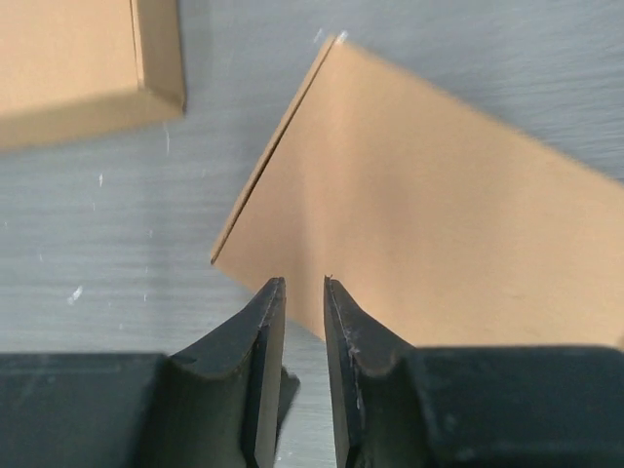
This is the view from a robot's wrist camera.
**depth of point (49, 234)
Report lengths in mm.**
392 millimetres from the camera.

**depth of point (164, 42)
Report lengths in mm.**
316 millimetres from the camera.

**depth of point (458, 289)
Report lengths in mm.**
245 millimetres from the camera.

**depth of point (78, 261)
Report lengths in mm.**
386 millimetres from the camera.

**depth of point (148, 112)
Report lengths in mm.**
333 millimetres from the camera.

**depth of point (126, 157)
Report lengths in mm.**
365 millimetres from the camera.

